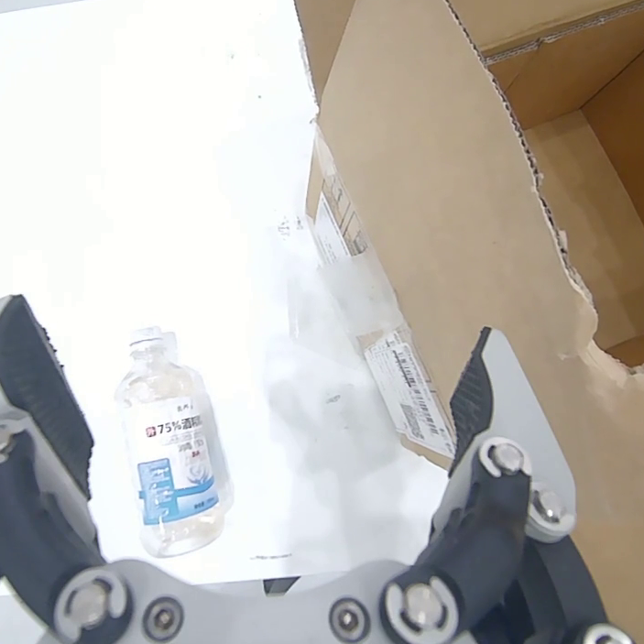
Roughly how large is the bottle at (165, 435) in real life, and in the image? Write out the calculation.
True span: about 17.7 cm
Opposite edges: (146, 328), (187, 551)
Span in pixels = sqrt((187 - 146)^2 + (551 - 328)^2) = 227 px
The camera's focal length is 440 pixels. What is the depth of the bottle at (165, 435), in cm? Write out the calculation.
Depth = focal length * true span / span in pixels = 440 * 17.7 / 227 = 34.3 cm
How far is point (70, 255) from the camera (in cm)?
42.8
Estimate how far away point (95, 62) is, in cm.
45.8
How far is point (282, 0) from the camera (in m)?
0.461
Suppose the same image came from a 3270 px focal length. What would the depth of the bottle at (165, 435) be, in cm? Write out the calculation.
Depth = focal length * true span / span in pixels = 3270 * 17.7 / 227 = 255.0 cm
